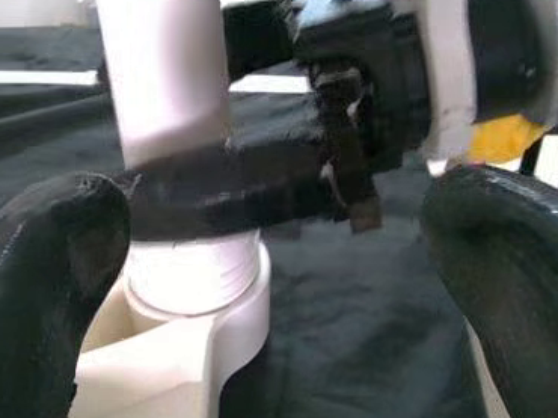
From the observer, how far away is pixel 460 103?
174 mm

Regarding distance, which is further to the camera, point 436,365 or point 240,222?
point 436,365

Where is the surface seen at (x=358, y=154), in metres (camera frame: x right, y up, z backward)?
(0.021, 0.015, -0.166)

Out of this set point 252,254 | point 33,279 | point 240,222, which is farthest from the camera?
point 252,254

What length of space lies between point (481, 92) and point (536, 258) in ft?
0.377

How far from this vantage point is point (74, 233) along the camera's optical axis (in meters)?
0.078

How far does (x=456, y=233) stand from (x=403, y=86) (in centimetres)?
9.2

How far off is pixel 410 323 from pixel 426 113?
5.28 inches

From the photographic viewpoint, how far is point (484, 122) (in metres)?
0.191

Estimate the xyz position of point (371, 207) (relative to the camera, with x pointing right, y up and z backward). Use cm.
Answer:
(2.5, 0.0, -17.1)

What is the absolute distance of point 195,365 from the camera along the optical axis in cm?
23.4

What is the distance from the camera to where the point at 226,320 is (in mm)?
242

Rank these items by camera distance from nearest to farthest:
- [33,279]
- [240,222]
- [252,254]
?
[33,279] → [240,222] → [252,254]

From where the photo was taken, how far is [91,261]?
0.276 ft

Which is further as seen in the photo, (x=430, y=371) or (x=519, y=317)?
(x=430, y=371)

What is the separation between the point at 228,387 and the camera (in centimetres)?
25.9

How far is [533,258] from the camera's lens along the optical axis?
0.075 m

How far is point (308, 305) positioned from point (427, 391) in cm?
6.6

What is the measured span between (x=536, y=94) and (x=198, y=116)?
0.326 ft

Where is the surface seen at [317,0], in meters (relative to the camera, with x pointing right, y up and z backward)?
(0.011, 0.060, -0.174)

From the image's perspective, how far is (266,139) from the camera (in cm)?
17.3

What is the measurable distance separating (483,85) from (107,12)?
0.365 ft
